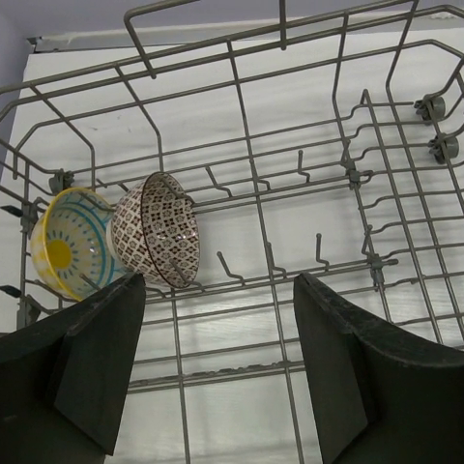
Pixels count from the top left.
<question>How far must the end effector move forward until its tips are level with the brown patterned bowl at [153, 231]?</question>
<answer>About 185 mm.</answer>
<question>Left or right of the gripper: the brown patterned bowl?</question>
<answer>Left.</answer>
